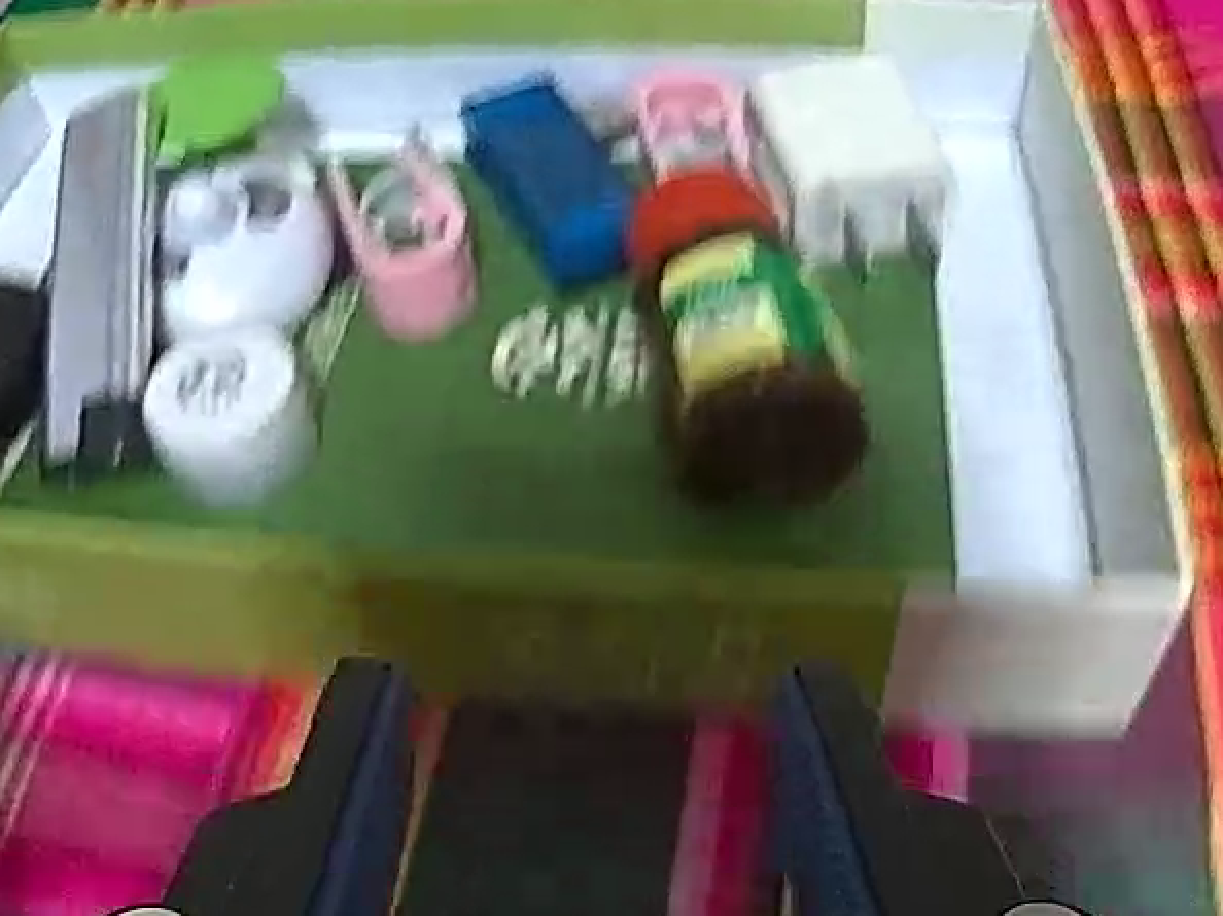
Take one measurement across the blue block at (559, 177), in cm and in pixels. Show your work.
Physical size: about 2.4 cm
Edges: (503, 215), (606, 147)
Size in pixels = sqrt((606 - 503)^2 + (215 - 147)^2) = 123 px
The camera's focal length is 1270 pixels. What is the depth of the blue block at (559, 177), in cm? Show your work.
Depth = focal length * physical size / size in pixels = 1270 * 2.4 / 123 = 24.8 cm
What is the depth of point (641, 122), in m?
0.25
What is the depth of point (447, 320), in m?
0.23
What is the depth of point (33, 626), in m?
0.18
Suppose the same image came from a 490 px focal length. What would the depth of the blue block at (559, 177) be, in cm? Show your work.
Depth = focal length * physical size / size in pixels = 490 * 2.4 / 123 = 9.6 cm
